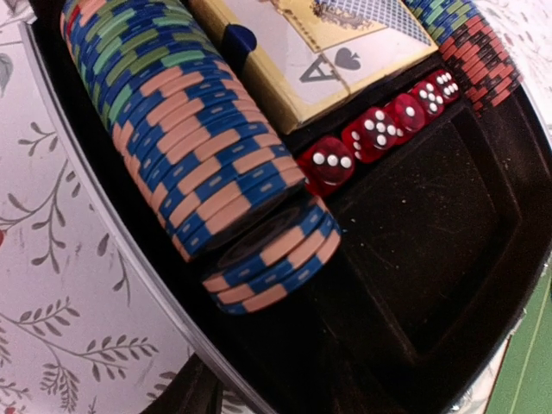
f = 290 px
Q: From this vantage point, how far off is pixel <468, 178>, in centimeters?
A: 12
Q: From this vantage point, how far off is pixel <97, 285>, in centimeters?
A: 9
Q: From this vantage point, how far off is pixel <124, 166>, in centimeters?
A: 7
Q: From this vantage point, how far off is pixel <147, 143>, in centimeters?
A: 6
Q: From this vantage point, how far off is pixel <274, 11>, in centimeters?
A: 8
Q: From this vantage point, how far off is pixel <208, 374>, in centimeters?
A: 8
